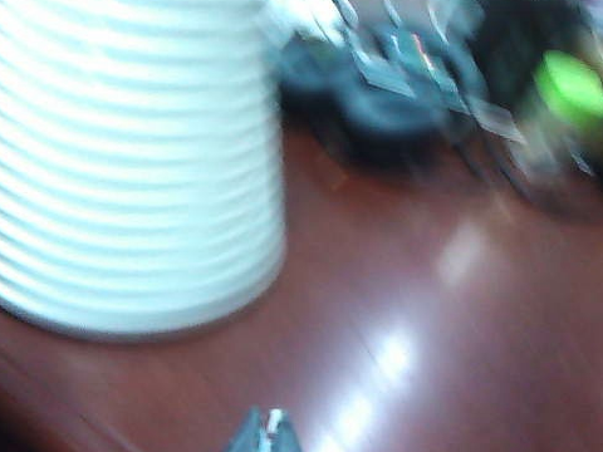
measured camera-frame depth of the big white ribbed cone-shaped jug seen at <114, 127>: 23 cm
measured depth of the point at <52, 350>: 26 cm
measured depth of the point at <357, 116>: 42 cm
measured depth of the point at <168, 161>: 24 cm
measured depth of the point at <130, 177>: 24 cm
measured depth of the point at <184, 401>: 25 cm
